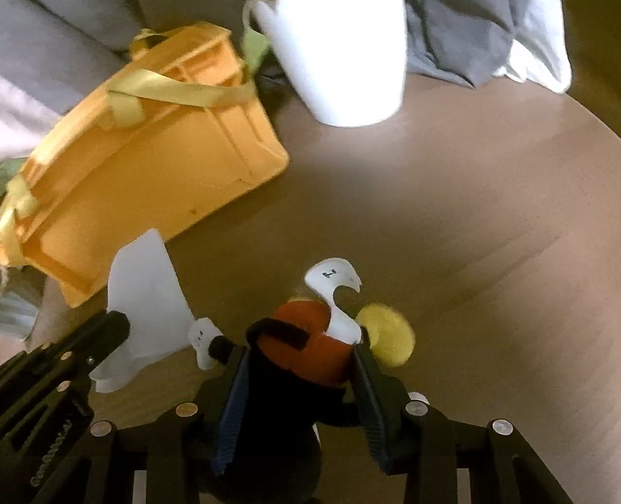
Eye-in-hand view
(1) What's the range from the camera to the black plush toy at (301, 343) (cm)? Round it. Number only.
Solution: 11
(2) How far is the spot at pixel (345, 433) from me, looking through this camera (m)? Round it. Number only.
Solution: 0.15
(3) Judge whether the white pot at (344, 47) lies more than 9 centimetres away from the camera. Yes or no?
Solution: yes
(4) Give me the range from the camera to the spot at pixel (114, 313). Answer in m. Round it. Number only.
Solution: 0.14
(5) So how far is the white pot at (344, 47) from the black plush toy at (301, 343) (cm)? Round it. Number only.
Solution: 22
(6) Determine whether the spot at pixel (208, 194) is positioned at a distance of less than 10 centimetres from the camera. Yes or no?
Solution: no
